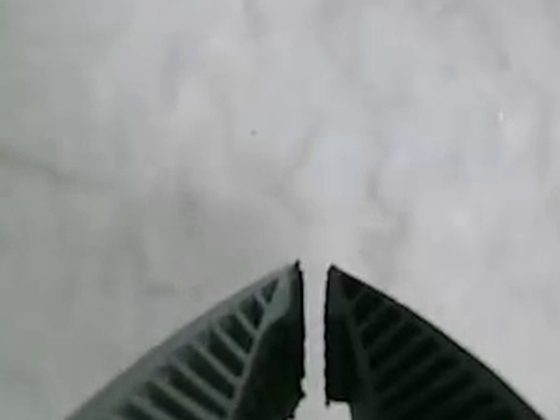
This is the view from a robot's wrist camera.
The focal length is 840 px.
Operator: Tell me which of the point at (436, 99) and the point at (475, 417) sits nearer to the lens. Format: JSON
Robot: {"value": "point at (475, 417)"}
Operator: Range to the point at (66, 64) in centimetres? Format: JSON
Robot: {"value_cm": 17.7}
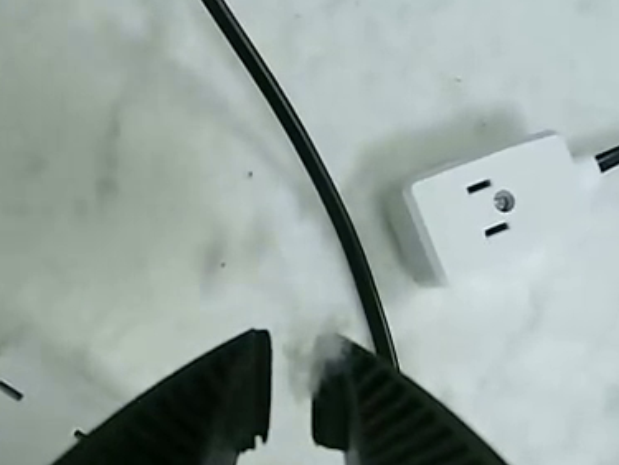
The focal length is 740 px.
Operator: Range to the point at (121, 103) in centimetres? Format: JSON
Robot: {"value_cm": 20.8}
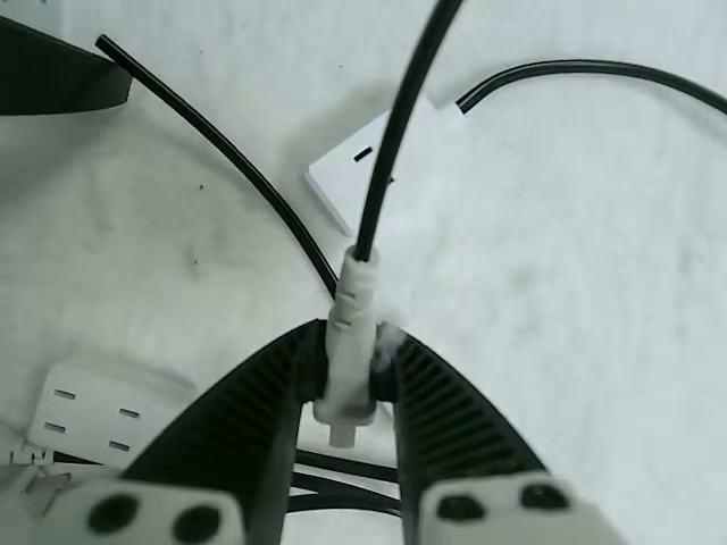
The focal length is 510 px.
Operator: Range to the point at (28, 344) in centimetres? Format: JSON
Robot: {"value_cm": 18.8}
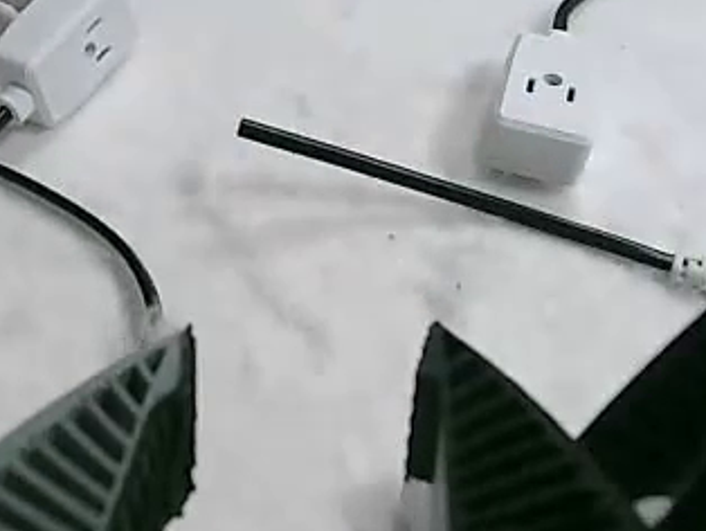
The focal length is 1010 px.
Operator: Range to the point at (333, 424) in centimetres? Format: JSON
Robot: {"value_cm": 25.6}
